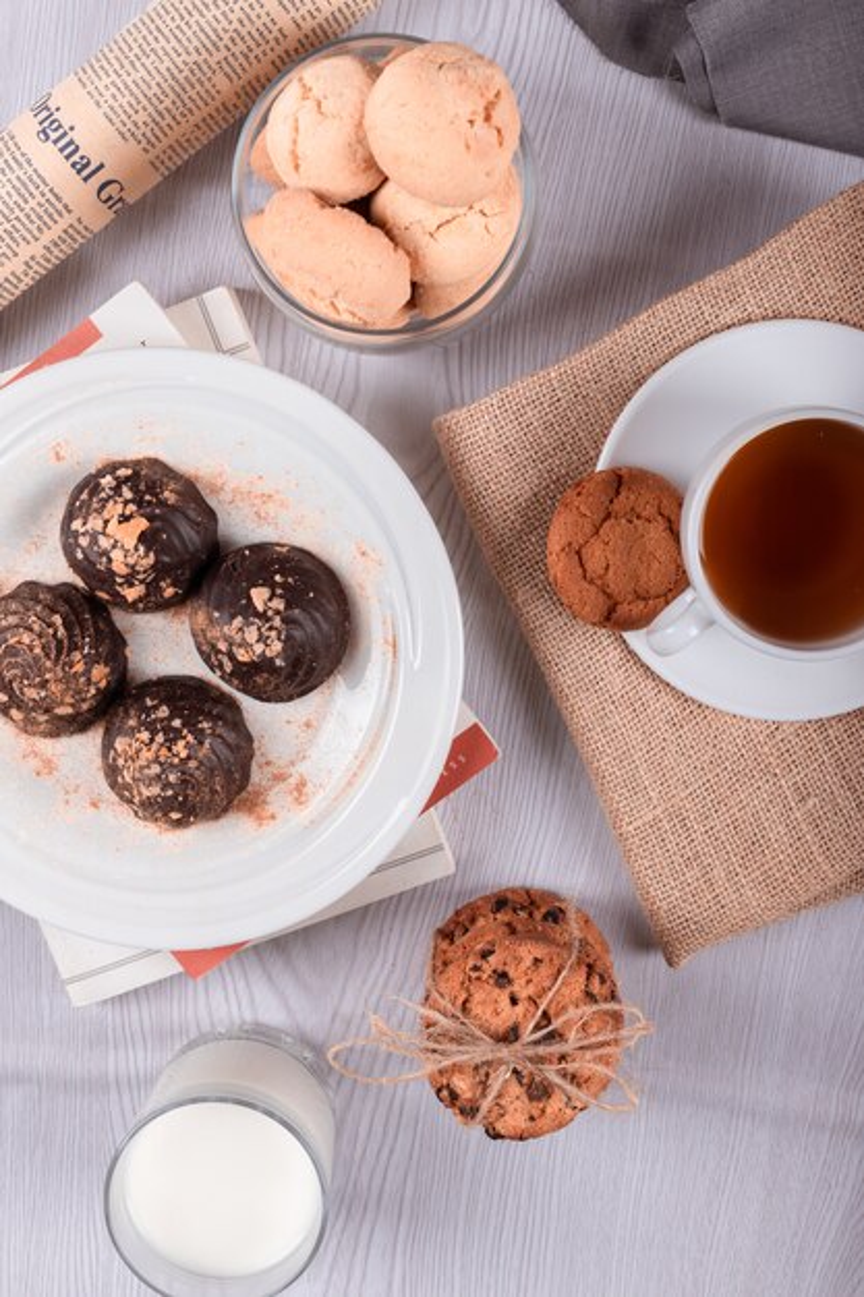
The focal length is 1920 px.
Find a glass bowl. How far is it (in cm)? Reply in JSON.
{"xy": [415, 324], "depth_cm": 68.7}
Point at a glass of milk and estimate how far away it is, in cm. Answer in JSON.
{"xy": [226, 1169], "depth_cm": 72.9}
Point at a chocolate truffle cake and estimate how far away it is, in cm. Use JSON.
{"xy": [272, 622], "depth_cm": 66.7}
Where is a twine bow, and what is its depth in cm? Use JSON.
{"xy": [506, 1055], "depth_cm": 65.3}
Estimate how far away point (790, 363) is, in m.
0.67
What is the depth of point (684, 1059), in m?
0.77
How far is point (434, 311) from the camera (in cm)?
68.2
